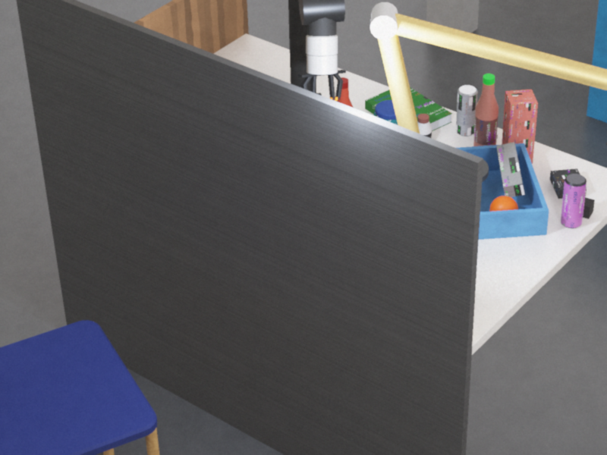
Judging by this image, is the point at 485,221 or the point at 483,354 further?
the point at 483,354

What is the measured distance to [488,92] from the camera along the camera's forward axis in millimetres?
3804

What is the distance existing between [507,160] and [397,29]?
689 millimetres

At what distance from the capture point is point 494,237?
361.9 centimetres

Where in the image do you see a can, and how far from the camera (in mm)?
(573, 201), 3593 mm

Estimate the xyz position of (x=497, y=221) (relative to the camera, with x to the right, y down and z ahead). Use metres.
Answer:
(0.472, -0.014, 3.590)

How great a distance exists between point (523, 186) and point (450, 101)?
62.61 inches

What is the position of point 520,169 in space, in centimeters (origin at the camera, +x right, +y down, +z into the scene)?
(56.5, -15.1, 382.8)

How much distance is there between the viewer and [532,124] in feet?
12.483

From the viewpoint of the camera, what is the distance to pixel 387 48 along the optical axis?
3.187 metres

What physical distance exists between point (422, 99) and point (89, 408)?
131.5cm

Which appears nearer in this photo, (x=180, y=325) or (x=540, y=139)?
(x=180, y=325)

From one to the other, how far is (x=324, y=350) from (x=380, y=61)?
221.7 cm

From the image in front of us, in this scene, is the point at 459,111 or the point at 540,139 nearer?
the point at 459,111

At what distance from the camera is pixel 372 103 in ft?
13.400

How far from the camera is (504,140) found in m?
3.870

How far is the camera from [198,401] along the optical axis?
4.072m

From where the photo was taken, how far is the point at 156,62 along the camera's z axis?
3458 millimetres
